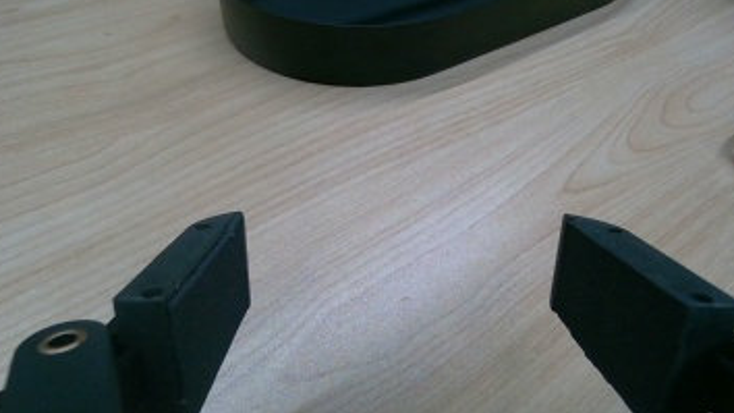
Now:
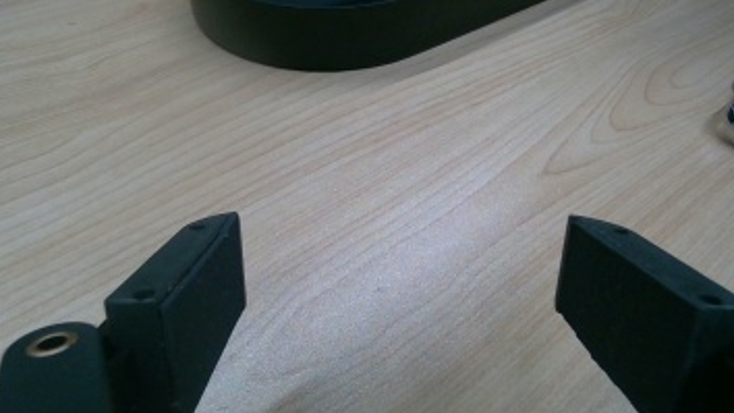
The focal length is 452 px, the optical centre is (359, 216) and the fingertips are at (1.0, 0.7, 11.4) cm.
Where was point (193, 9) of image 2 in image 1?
[224, 22]
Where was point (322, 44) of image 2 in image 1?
[349, 60]
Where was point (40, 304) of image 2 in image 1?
[83, 301]
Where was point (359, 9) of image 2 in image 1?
[382, 27]
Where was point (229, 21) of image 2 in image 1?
[257, 35]
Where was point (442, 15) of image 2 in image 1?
[466, 35]
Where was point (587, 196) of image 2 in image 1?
[606, 215]
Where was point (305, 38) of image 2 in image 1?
[333, 54]
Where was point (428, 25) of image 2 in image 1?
[451, 44]
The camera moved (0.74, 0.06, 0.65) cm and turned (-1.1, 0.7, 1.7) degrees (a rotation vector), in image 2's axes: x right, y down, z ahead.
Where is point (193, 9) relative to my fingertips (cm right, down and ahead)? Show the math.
Same point in image 1: (224, 22)
Lens distortion: small
With the camera's turn undone = (224, 22) rotated by (1.1, -0.7, -1.7) degrees = (211, 15)
Parallax in x = 211 - 193 = 18 px
Pixels from centre = 211 - 359 = -148 px
Depth = (focal length · move right - pixels from centre · move ahead) / parallax = (452 · 0.74 - (-148) · 0.65) / 18 = (334.48 - (-96.2)) / 18 = 430.68 / 18 = 23.9 cm
Right of the camera = (x - centre x) · depth / focal length = (193 - 359) · 23.9 / 452 = -8.8 cm
Down from the camera = (y - centre y) · depth / focal length = (9 - 216) · 23.9 / 452 = -10.9 cm
Offset = (right, down, depth) - fingertips = (-8.8, -10.9, 23.9) - (1.0, 0.7, 11.4) = (-9.8, -11.6, 12.5) cm
Between the fingers? no
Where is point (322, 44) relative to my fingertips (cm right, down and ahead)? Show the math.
Same point in image 1: (349, 60)
Lens distortion: small
With the camera's turn undone = (349, 60) rotated by (1.1, -0.7, -1.7) degrees = (339, 51)
Parallax in x = 339 - 322 = 17 px
Pixels from centre = 339 - 359 = -20 px
Depth = (focal length · move right - pixels from centre · move ahead) / parallax = (452 · 0.74 - (-20) · 0.65) / 17 = (334.48 - (-13)) / 17 = 347.48 / 17 = 20.4 cm
Right of the camera = (x - centre x) · depth / focal length = (322 - 359) · 20.4 / 452 = -1.7 cm
Down from the camera = (y - centre y) · depth / focal length = (44 - 216) · 20.4 / 452 = -7.8 cm
Offset = (right, down, depth) - fingertips = (-1.7, -7.8, 20.4) - (1.0, 0.7, 11.4) = (-2.7, -8.5, 9.0) cm
Between the fingers? no
